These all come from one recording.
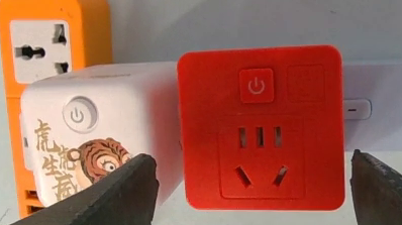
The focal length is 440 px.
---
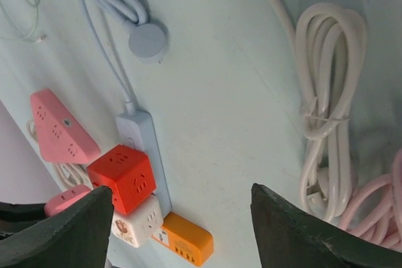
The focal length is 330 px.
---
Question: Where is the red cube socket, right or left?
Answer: Left.

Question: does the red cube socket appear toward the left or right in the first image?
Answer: Right.

